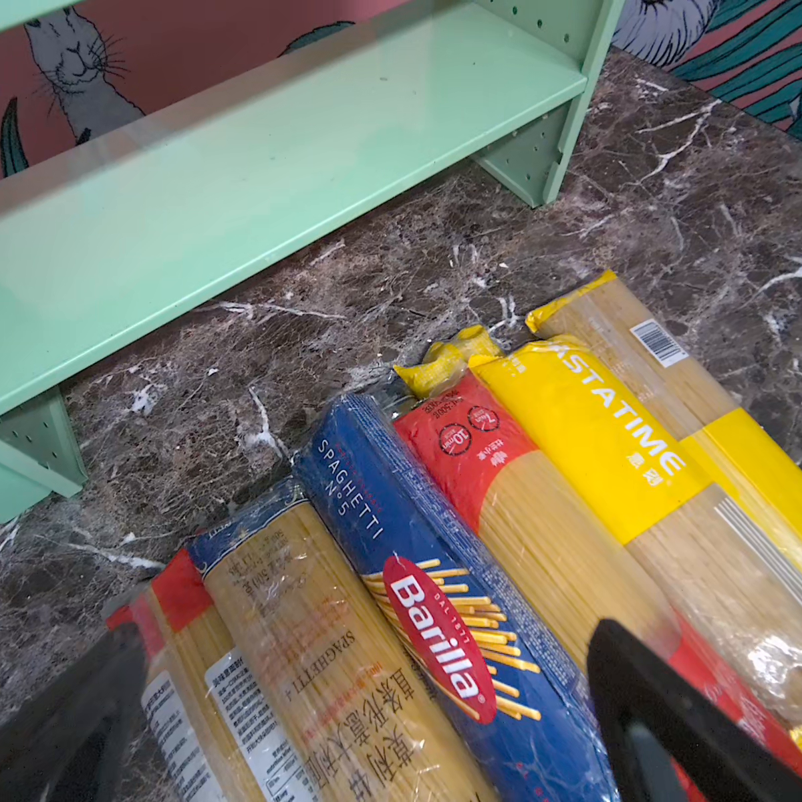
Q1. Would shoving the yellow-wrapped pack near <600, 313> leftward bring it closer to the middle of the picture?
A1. yes

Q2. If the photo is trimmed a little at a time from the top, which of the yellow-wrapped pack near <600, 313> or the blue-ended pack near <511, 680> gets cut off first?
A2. the yellow-wrapped pack

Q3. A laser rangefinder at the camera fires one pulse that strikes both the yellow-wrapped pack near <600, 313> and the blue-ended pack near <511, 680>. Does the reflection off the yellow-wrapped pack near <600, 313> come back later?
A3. yes

